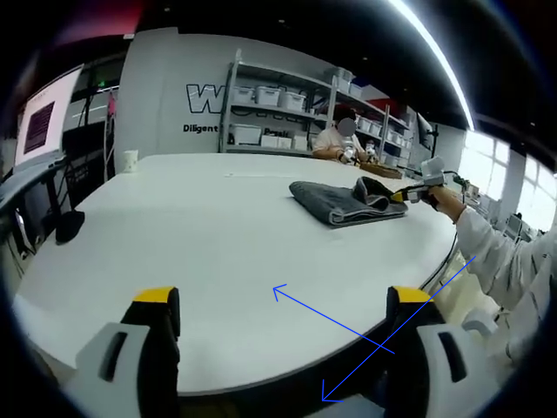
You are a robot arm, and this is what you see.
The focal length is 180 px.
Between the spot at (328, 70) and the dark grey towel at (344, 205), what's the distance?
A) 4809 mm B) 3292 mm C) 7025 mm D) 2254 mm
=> B
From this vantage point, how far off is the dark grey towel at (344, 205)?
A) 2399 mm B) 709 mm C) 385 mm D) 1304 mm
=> C
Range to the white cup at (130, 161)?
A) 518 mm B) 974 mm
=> A
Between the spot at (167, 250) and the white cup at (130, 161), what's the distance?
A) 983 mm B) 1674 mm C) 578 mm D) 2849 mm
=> C
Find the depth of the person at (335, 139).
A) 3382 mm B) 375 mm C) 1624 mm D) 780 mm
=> C
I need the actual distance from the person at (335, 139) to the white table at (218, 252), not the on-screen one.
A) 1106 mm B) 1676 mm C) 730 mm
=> B
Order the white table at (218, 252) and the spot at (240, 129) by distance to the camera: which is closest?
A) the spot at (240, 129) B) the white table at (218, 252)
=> B
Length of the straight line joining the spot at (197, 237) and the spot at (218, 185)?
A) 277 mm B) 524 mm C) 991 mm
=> A
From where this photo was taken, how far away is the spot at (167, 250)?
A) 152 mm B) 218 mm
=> B
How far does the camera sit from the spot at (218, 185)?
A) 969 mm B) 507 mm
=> B
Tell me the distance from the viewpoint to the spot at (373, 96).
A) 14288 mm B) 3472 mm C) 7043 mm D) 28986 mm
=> B
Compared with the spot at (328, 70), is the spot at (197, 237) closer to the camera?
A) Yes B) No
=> A
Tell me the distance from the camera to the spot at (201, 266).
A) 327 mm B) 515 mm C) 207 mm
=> C
